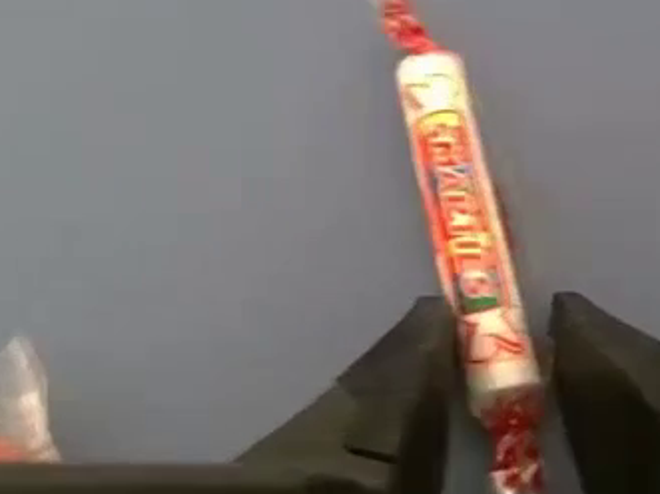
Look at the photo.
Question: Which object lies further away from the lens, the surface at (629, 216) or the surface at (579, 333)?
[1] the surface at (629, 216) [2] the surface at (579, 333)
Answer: [1]

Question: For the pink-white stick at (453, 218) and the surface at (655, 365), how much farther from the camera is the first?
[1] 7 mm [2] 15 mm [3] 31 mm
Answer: [3]

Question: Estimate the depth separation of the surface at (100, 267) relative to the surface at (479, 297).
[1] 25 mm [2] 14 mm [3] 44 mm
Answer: [1]

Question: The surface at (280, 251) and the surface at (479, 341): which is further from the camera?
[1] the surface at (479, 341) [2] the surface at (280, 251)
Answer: [2]

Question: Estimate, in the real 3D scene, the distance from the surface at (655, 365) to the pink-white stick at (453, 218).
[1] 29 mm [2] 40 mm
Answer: [2]

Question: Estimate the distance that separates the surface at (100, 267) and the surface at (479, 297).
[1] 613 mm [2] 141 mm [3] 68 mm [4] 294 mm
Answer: [3]

